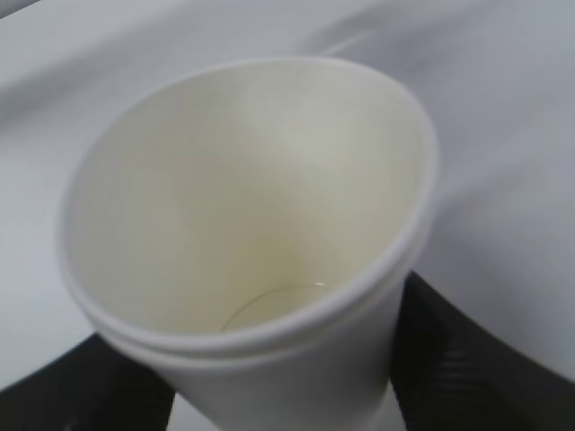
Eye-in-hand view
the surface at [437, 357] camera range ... 9.0 centimetres
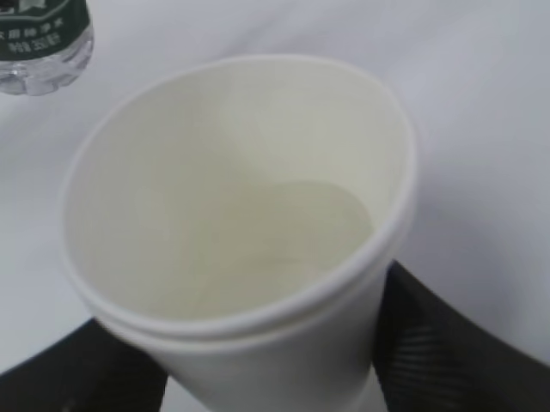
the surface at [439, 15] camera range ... 27.5 centimetres
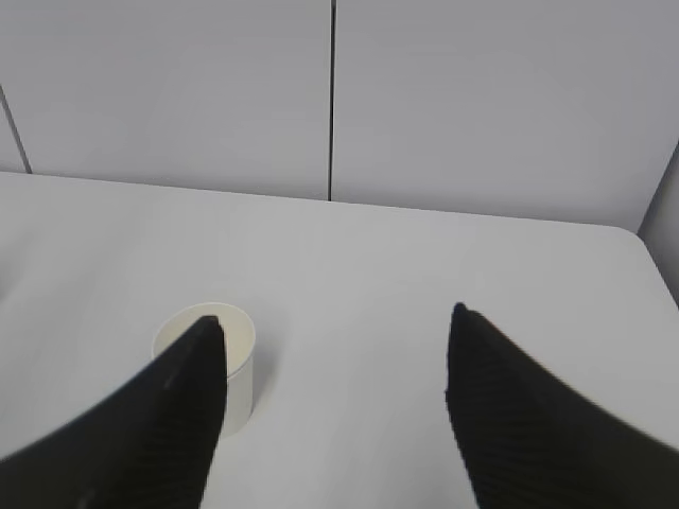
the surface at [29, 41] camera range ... 59.3 centimetres
